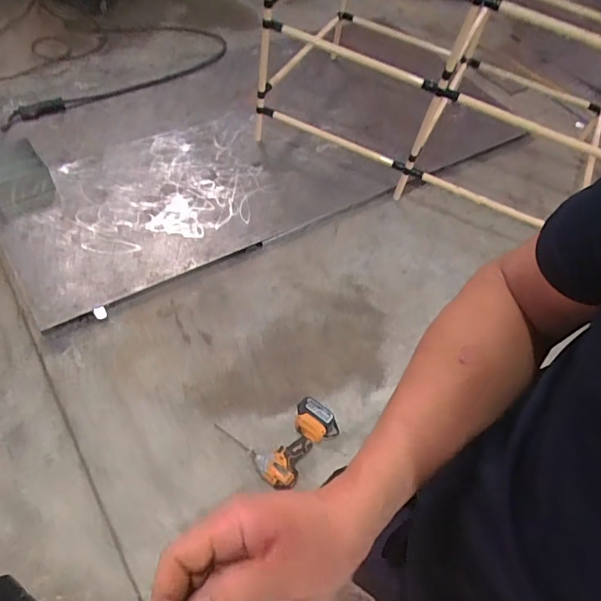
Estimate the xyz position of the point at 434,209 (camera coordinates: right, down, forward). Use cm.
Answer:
(59.0, -40.2, 213.9)

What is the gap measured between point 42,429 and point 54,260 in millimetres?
669

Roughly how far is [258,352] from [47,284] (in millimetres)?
807

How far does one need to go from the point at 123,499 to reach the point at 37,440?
31.6cm

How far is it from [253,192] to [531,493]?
183.6 cm

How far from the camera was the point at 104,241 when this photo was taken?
1.887m

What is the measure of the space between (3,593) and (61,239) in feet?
6.251

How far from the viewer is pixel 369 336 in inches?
65.70

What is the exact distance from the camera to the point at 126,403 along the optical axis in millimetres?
1454

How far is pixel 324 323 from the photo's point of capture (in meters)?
1.672

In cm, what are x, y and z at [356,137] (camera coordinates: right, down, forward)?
(26.8, -78.7, 235.1)

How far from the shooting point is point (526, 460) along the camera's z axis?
1.035 ft

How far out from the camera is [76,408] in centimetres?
144.9

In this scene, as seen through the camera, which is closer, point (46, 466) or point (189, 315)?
point (46, 466)

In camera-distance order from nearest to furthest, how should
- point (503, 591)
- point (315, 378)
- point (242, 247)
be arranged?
point (503, 591), point (315, 378), point (242, 247)

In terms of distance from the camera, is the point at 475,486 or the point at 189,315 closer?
the point at 475,486

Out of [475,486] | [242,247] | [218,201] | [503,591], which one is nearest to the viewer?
[503,591]

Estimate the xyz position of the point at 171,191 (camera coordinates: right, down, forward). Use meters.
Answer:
(-0.553, -0.468, 2.094)

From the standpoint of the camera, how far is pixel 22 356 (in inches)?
61.69

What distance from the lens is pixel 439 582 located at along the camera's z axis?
0.377m

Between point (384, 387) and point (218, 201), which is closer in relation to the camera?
point (384, 387)

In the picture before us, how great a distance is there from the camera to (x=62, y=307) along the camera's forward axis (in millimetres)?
1678

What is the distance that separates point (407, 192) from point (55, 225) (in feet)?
4.819
